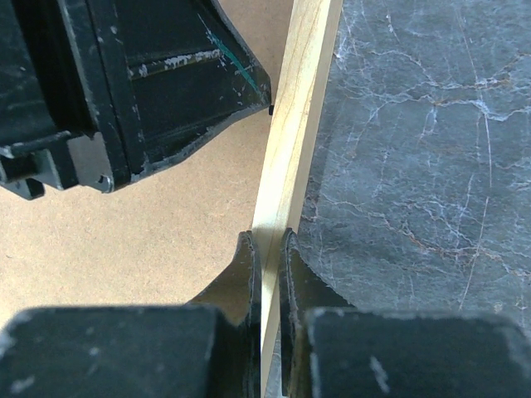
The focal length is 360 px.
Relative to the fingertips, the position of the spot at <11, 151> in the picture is higher.
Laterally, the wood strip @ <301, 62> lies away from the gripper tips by 11 mm to the right.
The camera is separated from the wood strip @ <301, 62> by 141 mm.
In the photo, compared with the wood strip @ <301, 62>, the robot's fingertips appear lower.
